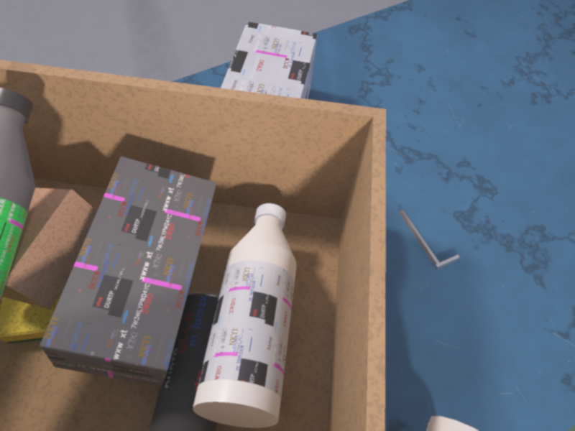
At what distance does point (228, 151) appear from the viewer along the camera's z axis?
427 millimetres

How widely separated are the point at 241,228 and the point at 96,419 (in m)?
0.228

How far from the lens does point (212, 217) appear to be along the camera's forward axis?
1.636 feet

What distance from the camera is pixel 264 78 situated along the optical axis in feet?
1.625

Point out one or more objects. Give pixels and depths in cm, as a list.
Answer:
- bottle [250,329]: 33.3 cm
- box [48,246]: 35.1 cm
- hex key [425,246]: 49.1 cm

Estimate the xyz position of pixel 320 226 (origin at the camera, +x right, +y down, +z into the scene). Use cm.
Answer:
(3.8, 1.3, 50.1)

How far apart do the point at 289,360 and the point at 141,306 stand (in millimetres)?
162

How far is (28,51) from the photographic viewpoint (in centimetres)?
156.7

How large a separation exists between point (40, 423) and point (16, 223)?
7.48 inches

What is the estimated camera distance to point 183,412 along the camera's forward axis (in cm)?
34.5

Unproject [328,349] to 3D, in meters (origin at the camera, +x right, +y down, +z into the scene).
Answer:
(0.040, 0.131, 0.429)

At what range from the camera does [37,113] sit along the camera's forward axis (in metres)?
0.411

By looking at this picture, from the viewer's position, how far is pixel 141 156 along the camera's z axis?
44.9 cm

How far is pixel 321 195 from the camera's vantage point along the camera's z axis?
47.1cm

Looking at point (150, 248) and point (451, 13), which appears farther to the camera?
point (451, 13)

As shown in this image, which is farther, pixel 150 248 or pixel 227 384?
pixel 150 248

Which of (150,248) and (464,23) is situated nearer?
(150,248)

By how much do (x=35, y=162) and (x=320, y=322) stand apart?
1.160 ft
